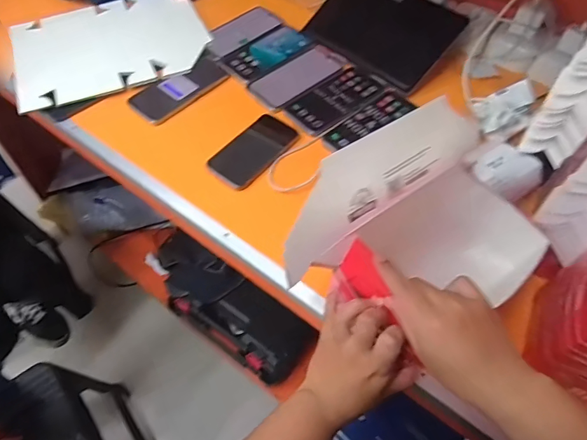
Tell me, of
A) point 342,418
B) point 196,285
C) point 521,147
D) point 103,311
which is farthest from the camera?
point 103,311

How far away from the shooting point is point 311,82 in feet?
2.41

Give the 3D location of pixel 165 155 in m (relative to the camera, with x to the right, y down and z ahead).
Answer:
(-0.194, -0.098, 0.639)

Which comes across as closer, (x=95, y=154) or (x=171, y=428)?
(x=95, y=154)

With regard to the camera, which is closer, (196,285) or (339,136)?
(339,136)

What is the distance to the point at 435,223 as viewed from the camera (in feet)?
1.74

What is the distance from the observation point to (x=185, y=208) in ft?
1.93

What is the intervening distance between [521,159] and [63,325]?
3.902 ft

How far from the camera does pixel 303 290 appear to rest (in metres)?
0.53

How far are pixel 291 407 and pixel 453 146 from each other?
0.33 metres

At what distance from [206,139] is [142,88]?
16.8 centimetres

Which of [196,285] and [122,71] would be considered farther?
[196,285]

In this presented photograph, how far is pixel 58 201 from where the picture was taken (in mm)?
1324

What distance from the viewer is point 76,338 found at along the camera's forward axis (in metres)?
1.28

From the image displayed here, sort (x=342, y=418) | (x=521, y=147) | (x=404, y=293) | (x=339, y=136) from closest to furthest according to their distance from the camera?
(x=404, y=293) → (x=342, y=418) → (x=521, y=147) → (x=339, y=136)

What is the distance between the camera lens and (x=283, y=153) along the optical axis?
2.157ft

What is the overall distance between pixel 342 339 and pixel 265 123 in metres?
0.41

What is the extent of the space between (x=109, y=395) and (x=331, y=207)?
2.992 ft

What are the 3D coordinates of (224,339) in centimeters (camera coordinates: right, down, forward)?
(-17.6, 29.8, 108.9)

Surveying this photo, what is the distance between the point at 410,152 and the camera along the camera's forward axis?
0.47 meters

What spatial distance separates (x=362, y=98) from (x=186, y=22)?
1.238 feet

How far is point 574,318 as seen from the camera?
0.42 m

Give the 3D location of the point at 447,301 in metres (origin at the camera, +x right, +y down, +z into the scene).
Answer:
(0.120, 0.064, 0.357)
